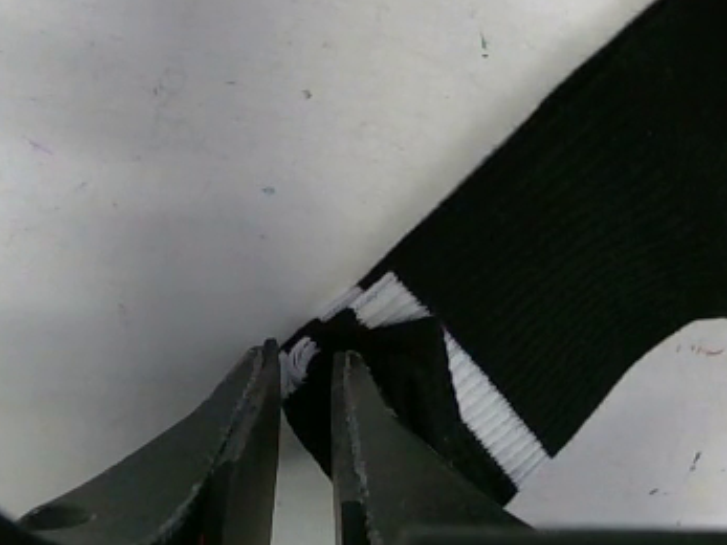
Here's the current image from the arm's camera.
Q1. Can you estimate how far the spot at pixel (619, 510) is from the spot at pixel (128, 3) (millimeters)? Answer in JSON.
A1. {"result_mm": 183}

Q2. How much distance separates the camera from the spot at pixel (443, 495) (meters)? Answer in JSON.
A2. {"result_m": 0.083}

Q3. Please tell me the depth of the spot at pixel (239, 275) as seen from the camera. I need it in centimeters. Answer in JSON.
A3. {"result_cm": 14.3}

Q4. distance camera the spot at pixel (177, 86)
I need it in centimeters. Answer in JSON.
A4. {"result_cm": 12.5}

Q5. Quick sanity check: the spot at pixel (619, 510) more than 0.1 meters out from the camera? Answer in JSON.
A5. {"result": true}

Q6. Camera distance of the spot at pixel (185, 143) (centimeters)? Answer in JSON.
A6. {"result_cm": 12.9}

